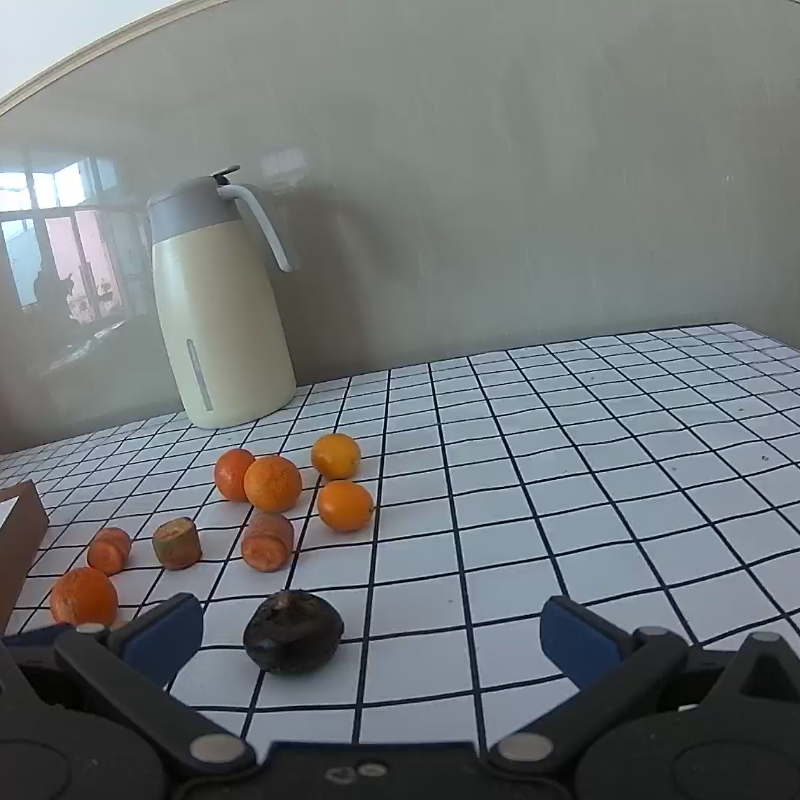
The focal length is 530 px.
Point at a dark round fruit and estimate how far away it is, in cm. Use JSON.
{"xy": [293, 632], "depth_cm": 21.5}
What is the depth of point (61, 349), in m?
0.670
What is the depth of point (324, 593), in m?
0.272
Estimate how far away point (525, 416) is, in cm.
42.3
